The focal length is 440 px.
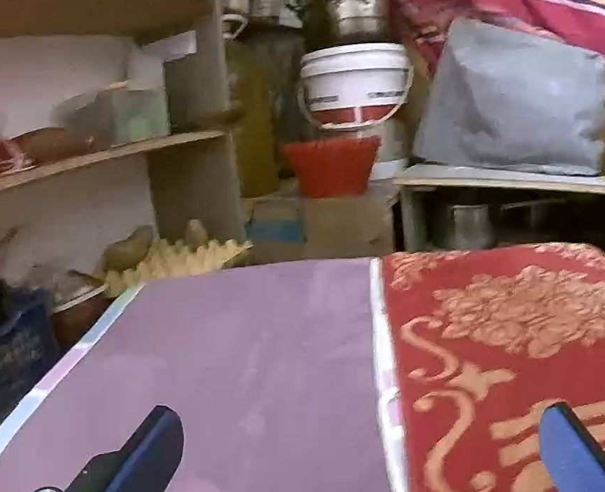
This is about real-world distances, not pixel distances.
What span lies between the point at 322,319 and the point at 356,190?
0.56 metres

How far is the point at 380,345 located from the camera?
0.39m

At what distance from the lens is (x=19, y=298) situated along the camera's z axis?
22.96 inches

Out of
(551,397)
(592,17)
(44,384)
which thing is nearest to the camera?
(551,397)

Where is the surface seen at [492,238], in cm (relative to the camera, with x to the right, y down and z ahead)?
(46.2, -2.4, 99.8)

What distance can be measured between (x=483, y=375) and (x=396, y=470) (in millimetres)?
125

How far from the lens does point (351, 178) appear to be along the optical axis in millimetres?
961

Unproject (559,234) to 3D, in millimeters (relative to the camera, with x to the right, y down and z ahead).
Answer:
(630, -40, 947)

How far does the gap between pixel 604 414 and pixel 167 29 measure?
1061 mm

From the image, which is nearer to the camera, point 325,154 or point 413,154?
point 325,154

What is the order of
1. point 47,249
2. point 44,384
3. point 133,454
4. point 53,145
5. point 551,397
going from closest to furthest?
point 133,454 → point 551,397 → point 44,384 → point 53,145 → point 47,249

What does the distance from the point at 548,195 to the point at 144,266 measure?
954 millimetres

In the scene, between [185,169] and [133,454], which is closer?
[133,454]

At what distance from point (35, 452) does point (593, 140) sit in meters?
1.08

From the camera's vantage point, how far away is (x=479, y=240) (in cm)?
99.3

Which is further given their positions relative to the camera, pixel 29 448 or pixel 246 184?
pixel 246 184

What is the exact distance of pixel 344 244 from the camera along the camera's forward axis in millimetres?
897

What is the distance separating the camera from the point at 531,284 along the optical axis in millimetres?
471

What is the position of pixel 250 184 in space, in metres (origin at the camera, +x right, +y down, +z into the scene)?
(-0.132, -0.154, 1.081)

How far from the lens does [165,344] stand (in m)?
0.45

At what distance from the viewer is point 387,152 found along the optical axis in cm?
113.4

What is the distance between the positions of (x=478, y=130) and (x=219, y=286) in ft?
2.43

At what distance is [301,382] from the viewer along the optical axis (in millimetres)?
352
